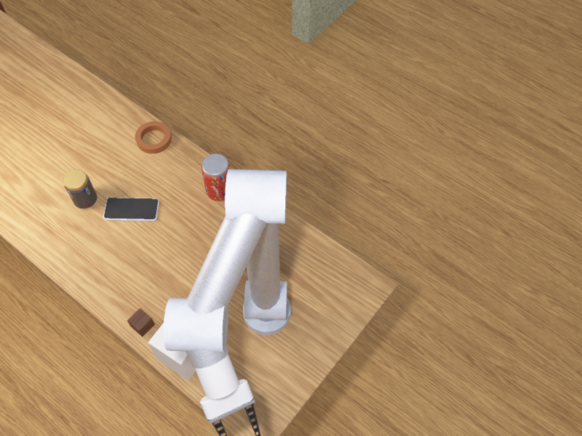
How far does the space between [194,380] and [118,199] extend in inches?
23.99

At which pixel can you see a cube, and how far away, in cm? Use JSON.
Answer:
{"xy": [140, 322], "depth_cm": 169.0}

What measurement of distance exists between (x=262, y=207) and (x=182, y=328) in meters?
0.264

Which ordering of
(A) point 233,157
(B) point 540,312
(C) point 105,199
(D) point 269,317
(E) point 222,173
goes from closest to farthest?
1. (D) point 269,317
2. (E) point 222,173
3. (C) point 105,199
4. (B) point 540,312
5. (A) point 233,157

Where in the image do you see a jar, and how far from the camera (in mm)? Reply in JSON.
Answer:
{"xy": [80, 189], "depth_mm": 1837}

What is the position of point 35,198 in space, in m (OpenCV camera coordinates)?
(-0.773, -0.058, 1.936)

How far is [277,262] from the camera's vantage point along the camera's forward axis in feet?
4.650

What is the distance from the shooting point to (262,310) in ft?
5.349

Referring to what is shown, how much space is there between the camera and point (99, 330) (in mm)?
2493

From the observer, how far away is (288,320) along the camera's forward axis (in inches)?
68.06

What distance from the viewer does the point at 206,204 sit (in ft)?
6.329

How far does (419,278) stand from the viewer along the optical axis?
261.4 cm

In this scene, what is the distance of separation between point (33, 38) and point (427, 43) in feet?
6.298

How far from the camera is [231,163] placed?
9.507 ft

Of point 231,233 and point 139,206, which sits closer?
point 231,233

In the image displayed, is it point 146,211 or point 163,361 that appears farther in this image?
point 146,211

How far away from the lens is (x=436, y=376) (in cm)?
241.0

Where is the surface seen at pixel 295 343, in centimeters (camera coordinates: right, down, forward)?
(1.3, 33.5, 171.2)

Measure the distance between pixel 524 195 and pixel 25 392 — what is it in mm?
2189
